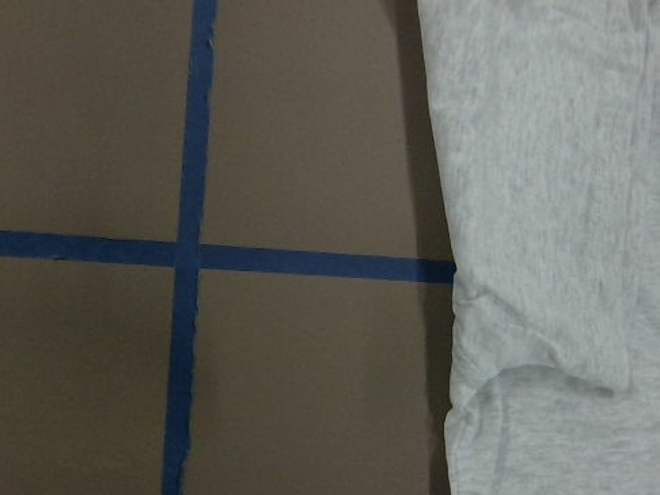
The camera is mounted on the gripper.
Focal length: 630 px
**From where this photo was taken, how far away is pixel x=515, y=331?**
10.1 inches

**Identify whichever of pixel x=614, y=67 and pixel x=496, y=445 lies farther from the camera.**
Pixel x=614, y=67

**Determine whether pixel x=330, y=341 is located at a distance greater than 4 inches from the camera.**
Yes

